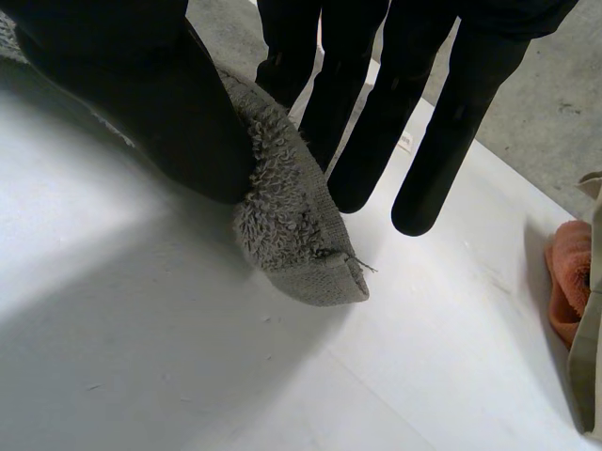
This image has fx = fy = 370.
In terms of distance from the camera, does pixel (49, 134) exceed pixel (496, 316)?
No.
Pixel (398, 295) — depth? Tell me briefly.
Roughly 0.193 m from the viewpoint.
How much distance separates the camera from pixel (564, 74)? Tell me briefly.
0.495 m.
